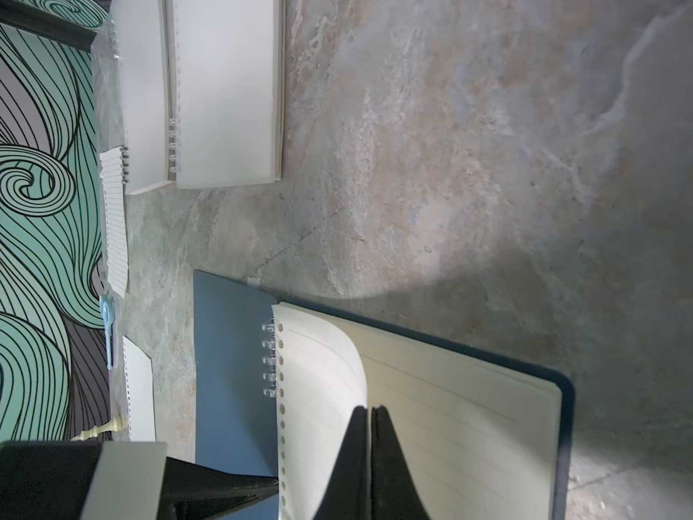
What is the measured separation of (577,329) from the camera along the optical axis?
89 mm

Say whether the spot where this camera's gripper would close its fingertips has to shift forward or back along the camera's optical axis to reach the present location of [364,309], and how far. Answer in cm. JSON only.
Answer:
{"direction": "forward", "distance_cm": 4.9}

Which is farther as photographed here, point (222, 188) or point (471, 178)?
point (222, 188)

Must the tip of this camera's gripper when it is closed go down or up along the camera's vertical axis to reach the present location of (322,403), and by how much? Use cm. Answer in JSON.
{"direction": "down", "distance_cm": 2.0}

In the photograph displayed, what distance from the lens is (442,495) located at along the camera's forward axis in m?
0.11

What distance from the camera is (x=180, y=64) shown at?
0.26 m

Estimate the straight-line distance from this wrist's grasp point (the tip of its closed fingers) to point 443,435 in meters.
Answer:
0.04

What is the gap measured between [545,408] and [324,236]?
118 mm

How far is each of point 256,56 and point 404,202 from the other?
14.2 cm

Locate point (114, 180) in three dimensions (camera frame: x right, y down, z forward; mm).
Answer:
(-361, -116, 474)

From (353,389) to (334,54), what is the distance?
155 millimetres

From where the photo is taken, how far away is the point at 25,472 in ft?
0.31

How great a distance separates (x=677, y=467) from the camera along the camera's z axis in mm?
76

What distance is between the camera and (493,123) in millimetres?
101

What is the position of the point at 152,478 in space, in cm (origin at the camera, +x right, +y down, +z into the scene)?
(-7.1, 7.5, 11.2)

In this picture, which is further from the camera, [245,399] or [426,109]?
[245,399]

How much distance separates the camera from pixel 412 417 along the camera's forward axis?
0.12 m

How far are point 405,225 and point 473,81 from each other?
0.183 ft

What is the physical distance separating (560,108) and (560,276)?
4.9 cm

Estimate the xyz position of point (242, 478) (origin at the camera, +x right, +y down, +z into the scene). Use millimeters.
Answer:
(-67, 132, 194)

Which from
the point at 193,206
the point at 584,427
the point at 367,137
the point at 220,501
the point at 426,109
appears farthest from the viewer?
the point at 193,206

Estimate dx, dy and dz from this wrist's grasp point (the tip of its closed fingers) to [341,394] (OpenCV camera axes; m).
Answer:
(-0.007, 0.011, 0.046)

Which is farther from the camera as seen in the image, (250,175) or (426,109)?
(250,175)

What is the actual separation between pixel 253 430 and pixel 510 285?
0.20 m

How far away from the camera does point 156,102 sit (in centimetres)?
30.1

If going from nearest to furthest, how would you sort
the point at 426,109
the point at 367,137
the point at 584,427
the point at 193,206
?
the point at 584,427 < the point at 426,109 < the point at 367,137 < the point at 193,206

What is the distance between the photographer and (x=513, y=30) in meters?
0.09
